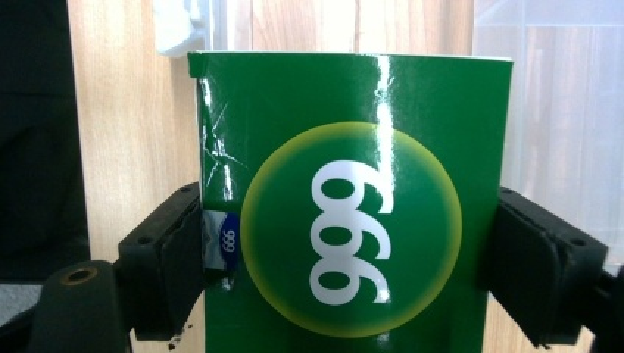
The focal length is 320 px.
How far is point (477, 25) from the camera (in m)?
0.239
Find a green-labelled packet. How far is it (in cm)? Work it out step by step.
Pixel: (352, 138)
Edges: (202, 202), (496, 202)
Size in pixels = 496 − 202 = 294 px
Actual size ≈ 7.5 cm
Depth = focal length × actual size ÷ size in pixels = 320 × 7.5 ÷ 294 = 8.2 cm
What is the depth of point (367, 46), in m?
0.237
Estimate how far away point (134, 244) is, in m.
0.064
